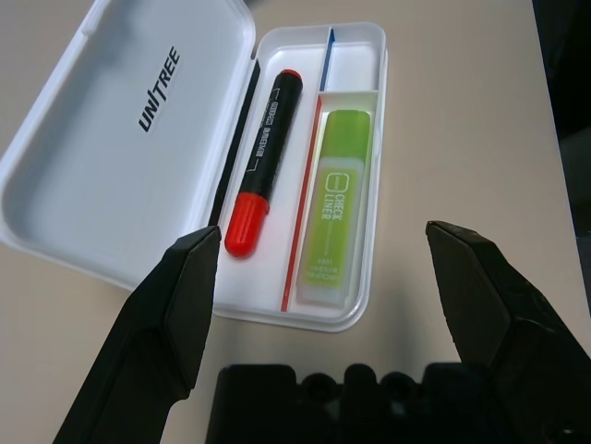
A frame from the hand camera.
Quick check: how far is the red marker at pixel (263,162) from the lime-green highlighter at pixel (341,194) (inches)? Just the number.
1.9
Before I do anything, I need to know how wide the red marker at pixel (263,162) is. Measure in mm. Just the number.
16
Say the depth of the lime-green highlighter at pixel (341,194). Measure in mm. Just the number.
184
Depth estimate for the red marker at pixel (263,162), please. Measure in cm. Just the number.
20.3
